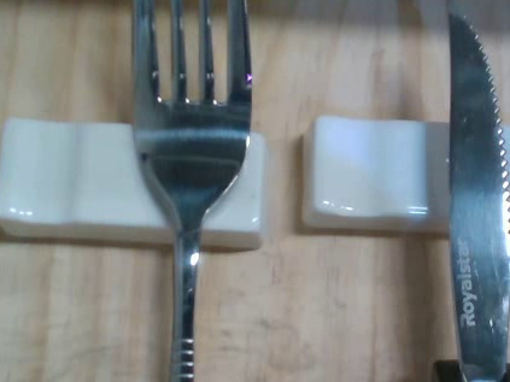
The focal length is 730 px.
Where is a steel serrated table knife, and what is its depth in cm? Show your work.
Location: (481, 218)
Edge pixels: (451, 209), (509, 207)
Size in the image = sqrt((509 - 451)**2 + (209 - 207)**2) = 58 px
Real size ~ 1.4 cm
Depth = focal length * real size / size in the image = 730 * 1.4 / 58 = 17.6 cm
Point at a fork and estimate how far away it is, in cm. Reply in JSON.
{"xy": [192, 144], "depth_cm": 20.8}
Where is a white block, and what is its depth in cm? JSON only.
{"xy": [68, 183], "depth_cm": 20.9}
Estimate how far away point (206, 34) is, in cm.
21.0
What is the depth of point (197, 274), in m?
0.210
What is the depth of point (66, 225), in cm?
21.0
